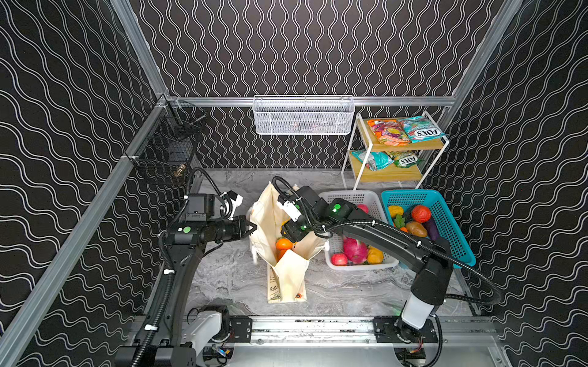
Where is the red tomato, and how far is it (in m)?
(421, 213), 0.956 m
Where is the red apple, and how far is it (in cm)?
(337, 259), 85.5 cm
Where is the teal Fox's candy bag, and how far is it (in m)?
(418, 129), 0.842 m
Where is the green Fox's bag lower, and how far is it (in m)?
(405, 158), 1.009 m
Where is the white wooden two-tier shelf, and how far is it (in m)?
(367, 135), 0.848 m
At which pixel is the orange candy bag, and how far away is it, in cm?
(391, 132), 83.1 cm
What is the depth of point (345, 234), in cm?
53.5
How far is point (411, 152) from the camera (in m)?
1.04
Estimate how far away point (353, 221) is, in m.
0.51
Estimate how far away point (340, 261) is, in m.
0.85
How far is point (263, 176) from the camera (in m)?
1.21
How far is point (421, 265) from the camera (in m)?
0.45
